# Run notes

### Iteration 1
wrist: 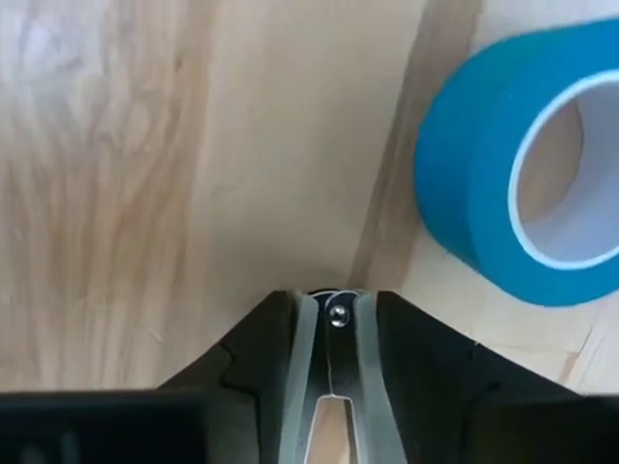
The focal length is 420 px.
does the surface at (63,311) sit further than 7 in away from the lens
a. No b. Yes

a

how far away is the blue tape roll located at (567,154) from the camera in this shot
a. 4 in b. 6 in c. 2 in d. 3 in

a

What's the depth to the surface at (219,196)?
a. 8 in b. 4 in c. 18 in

b

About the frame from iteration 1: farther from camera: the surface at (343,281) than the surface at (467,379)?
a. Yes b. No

a

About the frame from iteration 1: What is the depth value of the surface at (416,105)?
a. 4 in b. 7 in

a


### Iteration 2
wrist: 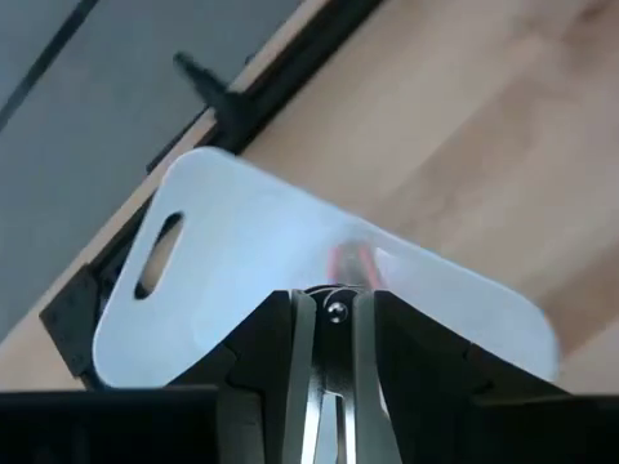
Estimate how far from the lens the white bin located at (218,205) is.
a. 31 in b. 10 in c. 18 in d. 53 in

b

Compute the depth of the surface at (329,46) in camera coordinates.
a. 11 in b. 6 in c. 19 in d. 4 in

a

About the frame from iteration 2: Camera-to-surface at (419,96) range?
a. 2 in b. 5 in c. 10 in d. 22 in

c


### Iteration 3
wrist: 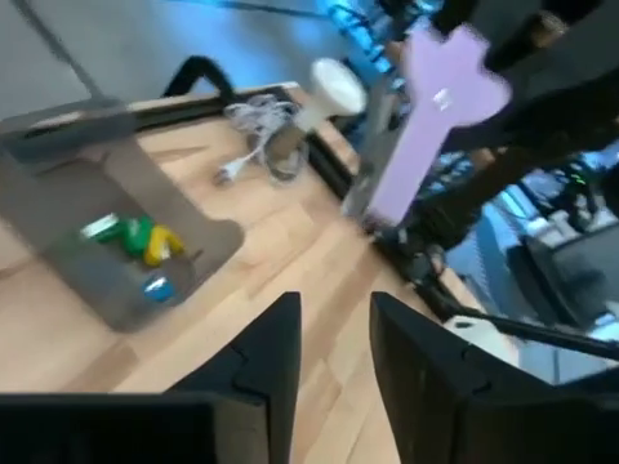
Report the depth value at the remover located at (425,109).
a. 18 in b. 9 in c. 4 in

c

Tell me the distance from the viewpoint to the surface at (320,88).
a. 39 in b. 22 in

b

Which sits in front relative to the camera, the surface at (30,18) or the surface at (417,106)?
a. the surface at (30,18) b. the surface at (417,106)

b

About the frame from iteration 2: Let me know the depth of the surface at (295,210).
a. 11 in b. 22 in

a

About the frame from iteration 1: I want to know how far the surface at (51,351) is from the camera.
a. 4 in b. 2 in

a

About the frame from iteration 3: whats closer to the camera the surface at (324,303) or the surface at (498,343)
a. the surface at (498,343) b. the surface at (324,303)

b

